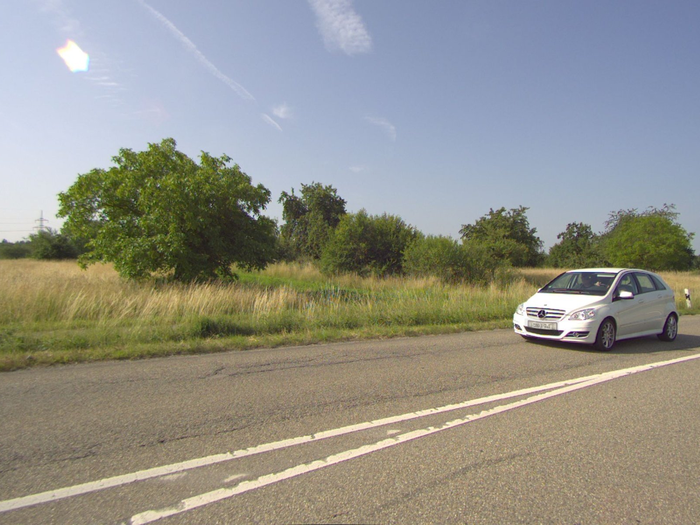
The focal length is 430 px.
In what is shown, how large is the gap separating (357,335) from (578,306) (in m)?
4.61

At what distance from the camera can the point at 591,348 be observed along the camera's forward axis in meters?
8.39

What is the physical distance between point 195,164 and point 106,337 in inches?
616

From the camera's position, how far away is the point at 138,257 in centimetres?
1764

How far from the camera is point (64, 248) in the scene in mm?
68910

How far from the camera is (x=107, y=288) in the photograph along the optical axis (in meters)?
14.7

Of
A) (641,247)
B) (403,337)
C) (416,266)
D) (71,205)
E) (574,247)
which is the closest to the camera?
(403,337)

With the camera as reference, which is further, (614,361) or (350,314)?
(350,314)

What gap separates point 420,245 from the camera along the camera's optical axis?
33.0 metres

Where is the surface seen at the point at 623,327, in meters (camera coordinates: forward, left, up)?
(8.98, -5.56, -1.27)

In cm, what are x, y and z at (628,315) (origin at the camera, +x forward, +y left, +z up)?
(898, -566, -104)

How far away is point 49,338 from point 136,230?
12.7 meters

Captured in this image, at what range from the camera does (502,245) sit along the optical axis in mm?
39532

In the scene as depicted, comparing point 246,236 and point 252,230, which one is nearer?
point 246,236

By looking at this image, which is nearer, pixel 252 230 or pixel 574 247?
pixel 252 230

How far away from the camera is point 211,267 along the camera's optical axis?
933 inches

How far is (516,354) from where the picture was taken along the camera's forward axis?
24.7 feet

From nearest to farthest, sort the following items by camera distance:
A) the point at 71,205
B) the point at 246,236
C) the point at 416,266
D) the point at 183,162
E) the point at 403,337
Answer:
1. the point at 403,337
2. the point at 71,205
3. the point at 183,162
4. the point at 246,236
5. the point at 416,266

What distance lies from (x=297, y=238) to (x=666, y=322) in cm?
4423

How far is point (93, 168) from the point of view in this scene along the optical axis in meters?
22.4

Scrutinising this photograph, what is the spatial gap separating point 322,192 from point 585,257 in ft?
136

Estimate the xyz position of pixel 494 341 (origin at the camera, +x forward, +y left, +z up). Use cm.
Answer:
(886, -293, -155)

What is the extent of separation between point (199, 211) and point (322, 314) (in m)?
10.7
